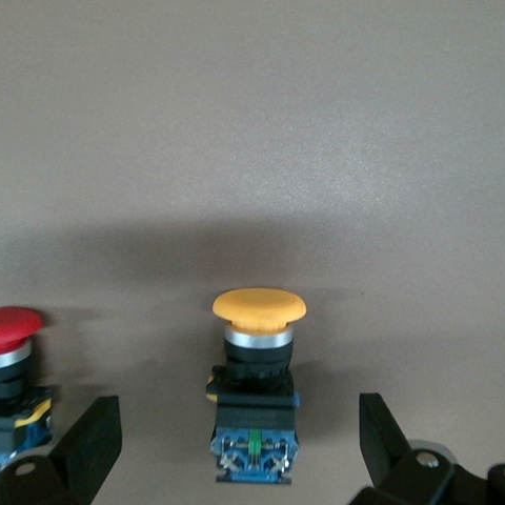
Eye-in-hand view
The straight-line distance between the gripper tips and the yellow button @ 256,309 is 3.8cm.
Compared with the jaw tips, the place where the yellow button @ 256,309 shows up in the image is higher.
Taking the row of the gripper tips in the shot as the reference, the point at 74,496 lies below it.
